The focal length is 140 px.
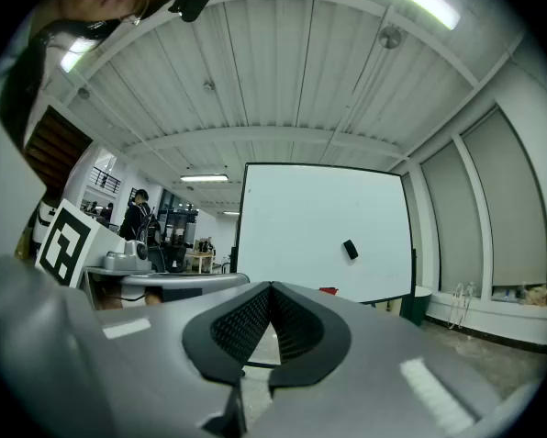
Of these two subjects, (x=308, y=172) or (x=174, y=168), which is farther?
(x=174, y=168)

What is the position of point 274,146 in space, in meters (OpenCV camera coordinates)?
(0.020, -1.178, 2.099)

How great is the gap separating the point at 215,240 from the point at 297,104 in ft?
11.87

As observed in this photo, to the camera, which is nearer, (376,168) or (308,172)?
(308,172)

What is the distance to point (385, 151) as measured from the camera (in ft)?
5.12

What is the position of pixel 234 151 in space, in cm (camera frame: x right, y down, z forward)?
(-69.0, -120.1, 226.4)

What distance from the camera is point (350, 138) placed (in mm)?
1621

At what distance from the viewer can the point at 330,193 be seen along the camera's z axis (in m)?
0.77

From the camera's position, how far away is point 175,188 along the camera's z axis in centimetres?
336.7

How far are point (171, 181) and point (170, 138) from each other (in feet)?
6.27

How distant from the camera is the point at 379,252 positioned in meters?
0.67

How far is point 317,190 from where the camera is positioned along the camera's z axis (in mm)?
773

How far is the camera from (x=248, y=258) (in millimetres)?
713

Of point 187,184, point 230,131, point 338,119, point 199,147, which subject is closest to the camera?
point 338,119

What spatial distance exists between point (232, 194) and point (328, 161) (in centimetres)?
241.8

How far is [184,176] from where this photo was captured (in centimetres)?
257.2

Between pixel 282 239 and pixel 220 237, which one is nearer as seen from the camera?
pixel 282 239

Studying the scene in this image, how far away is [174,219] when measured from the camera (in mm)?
3618

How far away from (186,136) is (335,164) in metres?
2.62

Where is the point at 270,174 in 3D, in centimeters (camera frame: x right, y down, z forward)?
(-2.0, -26.4, 80.8)

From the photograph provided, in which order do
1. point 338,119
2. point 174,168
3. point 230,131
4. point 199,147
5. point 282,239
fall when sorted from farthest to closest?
point 174,168 > point 199,147 > point 230,131 > point 338,119 > point 282,239

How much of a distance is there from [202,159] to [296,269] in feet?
9.20

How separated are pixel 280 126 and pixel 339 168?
4.450 feet
